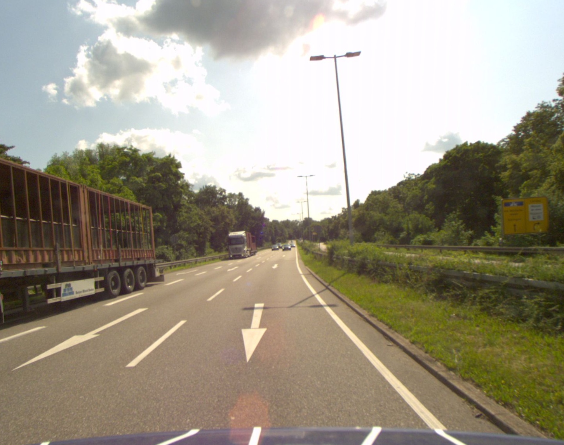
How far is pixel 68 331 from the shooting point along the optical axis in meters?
7.44

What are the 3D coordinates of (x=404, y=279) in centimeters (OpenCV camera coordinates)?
(324, 157, 965)

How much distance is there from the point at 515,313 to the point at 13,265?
9928mm

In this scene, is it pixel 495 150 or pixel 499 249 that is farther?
pixel 495 150

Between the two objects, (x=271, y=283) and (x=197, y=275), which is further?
(x=197, y=275)

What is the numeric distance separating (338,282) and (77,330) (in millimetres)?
8738

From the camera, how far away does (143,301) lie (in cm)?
1173

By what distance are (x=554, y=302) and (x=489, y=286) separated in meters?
1.44

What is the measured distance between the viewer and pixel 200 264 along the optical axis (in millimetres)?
36538

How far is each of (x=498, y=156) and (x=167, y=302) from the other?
216 ft

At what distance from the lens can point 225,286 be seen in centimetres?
1512

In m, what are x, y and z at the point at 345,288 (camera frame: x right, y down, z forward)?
(2.03, 2.21, 11.68)

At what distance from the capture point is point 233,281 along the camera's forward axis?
17.4m

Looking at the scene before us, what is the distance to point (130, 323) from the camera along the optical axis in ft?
26.4

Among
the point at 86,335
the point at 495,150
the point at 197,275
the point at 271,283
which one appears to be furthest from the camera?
the point at 495,150

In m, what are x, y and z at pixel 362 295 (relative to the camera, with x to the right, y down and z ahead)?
(2.13, 2.02, 9.69)

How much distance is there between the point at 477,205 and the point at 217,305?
5970 cm

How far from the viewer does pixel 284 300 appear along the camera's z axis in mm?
10765

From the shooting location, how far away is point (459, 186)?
220 ft

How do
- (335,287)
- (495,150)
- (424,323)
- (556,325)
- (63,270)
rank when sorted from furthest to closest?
(495,150)
(335,287)
(63,270)
(424,323)
(556,325)

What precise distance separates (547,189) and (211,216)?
161 feet

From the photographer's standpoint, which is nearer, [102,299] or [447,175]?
[102,299]

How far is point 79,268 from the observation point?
33.8 feet
